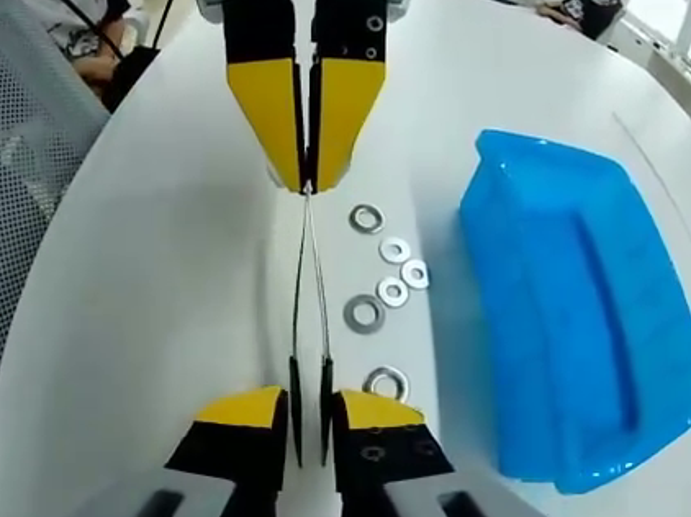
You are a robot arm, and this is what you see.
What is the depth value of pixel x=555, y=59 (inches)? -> Looks like 16.1 inches.
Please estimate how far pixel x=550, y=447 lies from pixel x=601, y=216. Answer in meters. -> My estimate is 0.169 meters.
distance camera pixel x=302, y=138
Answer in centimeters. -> Pixel x=302, y=138 sits about 10.8 centimeters away.
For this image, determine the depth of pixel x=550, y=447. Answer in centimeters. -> Looks like 9.2 centimeters.
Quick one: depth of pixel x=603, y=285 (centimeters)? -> Pixel x=603, y=285 sits about 17.9 centimeters away.
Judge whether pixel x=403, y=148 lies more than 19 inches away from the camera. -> nope
